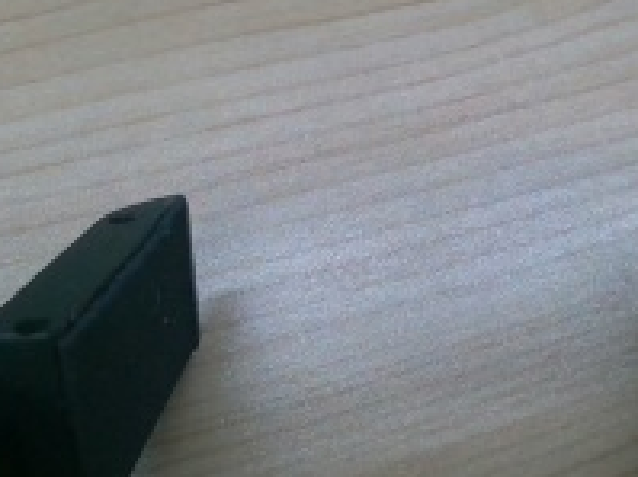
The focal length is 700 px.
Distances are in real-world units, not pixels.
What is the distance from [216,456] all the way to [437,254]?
0.150 feet

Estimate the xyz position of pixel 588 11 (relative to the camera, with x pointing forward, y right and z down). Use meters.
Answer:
(0.133, 0.054, -0.046)

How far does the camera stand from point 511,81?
0.417 feet

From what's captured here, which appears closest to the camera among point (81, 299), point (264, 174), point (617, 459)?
point (81, 299)

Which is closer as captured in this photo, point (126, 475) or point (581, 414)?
point (126, 475)

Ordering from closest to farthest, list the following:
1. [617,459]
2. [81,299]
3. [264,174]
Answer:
[81,299]
[617,459]
[264,174]

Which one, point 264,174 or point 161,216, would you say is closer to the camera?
point 161,216

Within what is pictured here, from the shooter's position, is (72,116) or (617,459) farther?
(72,116)

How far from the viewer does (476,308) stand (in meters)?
0.11

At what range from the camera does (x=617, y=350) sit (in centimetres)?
10.5

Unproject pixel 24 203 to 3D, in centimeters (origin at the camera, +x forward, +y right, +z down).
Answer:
(12.3, -5.0, -0.6)

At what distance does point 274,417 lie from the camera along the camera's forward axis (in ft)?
0.34

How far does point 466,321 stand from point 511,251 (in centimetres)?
1.5

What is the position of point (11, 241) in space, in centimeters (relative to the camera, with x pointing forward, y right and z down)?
(12.0, -5.0, 0.0)

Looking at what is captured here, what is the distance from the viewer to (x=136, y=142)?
12.7 cm

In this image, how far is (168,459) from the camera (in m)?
0.10

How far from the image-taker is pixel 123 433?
7.4 centimetres

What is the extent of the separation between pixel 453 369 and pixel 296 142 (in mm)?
48

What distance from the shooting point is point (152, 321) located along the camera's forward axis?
0.261 ft

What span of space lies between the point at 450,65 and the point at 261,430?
0.242 feet

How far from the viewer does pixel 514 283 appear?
0.11m

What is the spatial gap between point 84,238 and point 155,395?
0.064 ft
